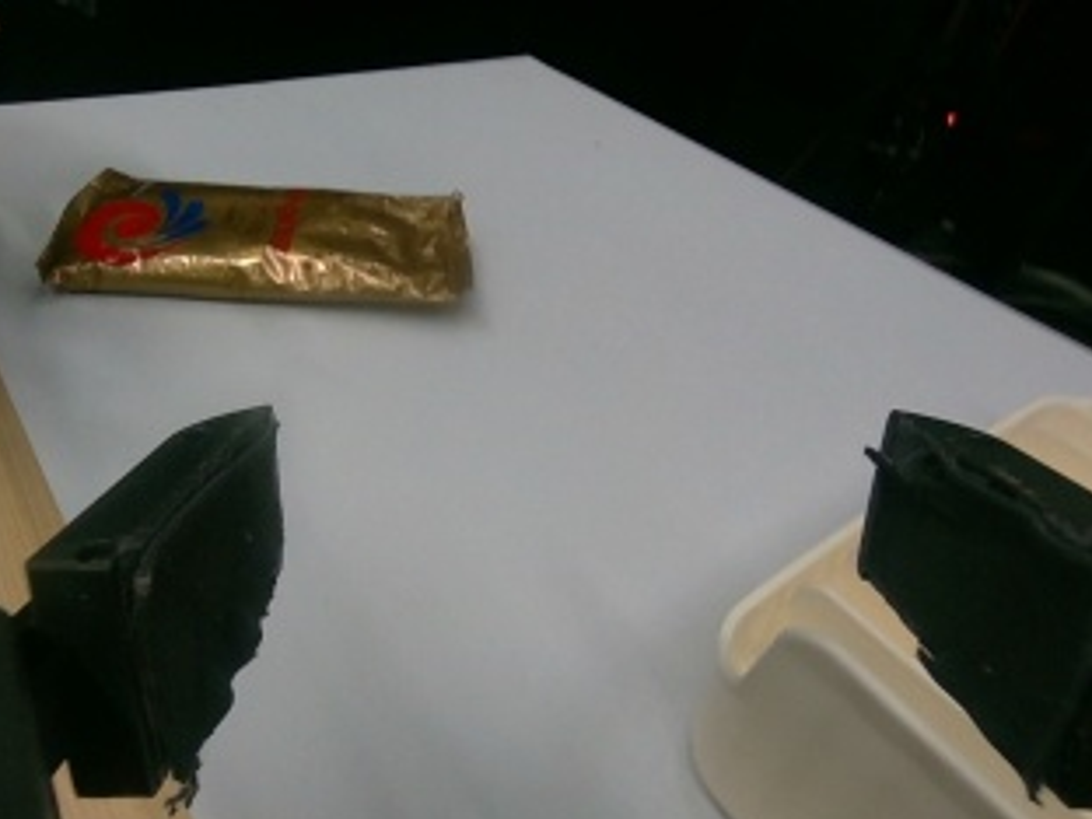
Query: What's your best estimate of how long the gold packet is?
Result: Estimated 0.196 m.
